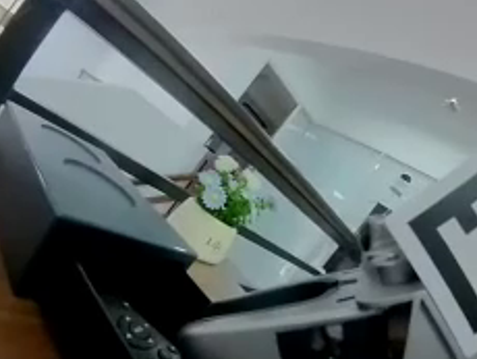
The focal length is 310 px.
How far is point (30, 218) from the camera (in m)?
0.19
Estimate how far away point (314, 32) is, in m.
2.23
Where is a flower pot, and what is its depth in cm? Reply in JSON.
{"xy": [204, 233], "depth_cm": 52.0}
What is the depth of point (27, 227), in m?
0.19
